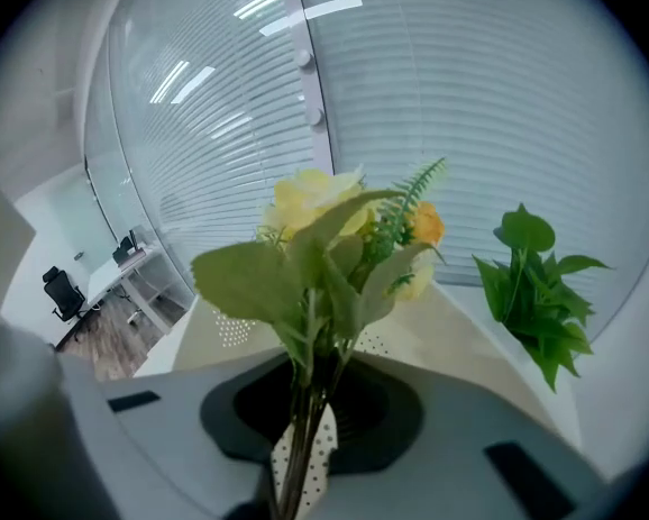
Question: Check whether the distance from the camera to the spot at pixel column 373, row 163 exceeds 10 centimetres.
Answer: Yes.

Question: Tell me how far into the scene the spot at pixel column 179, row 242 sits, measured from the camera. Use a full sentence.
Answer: The camera depth at the spot at pixel column 179, row 242 is 73.2 centimetres.

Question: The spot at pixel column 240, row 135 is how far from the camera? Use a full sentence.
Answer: The camera depth at the spot at pixel column 240, row 135 is 32.2 centimetres.

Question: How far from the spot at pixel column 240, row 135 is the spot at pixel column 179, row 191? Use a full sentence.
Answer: The spot at pixel column 179, row 191 and the spot at pixel column 240, row 135 sit about 41.0 centimetres from each other.

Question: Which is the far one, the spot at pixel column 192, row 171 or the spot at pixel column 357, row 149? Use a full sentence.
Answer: Ranking the spot at pixel column 192, row 171 and the spot at pixel column 357, row 149 by depth, the farther comes out as the spot at pixel column 192, row 171.

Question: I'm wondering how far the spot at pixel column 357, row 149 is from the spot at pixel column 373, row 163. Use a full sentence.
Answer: The vector from the spot at pixel column 373, row 163 to the spot at pixel column 357, row 149 has a length of 3.7 centimetres.

